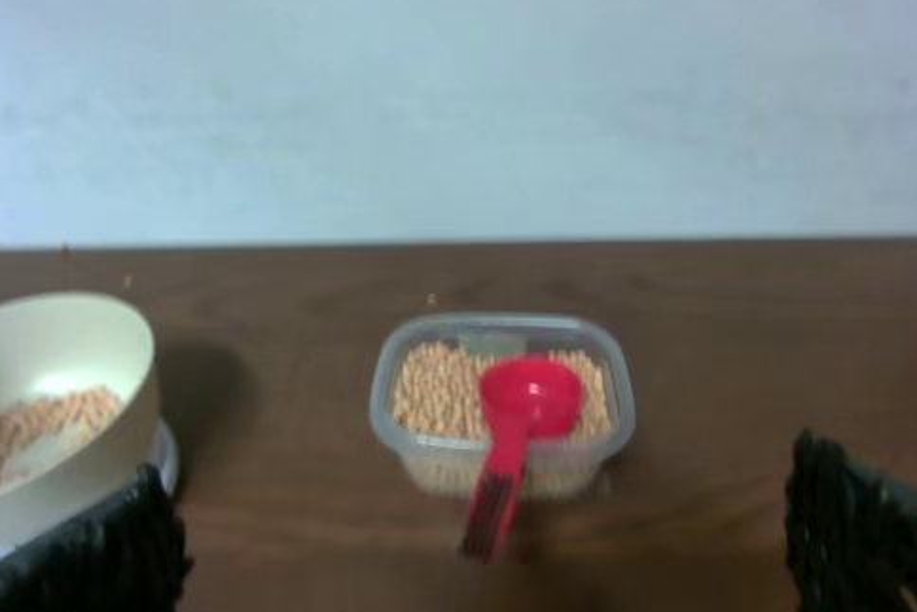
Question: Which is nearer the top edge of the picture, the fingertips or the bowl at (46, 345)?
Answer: the bowl at (46, 345)

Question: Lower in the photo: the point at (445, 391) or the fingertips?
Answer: the fingertips

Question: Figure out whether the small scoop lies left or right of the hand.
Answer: right

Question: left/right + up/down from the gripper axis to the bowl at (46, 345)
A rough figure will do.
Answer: left by 28 centimeters, then down by 13 centimeters

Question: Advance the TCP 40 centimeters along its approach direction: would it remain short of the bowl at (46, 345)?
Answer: no

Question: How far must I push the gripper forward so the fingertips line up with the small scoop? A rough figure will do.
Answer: ~27 centimeters

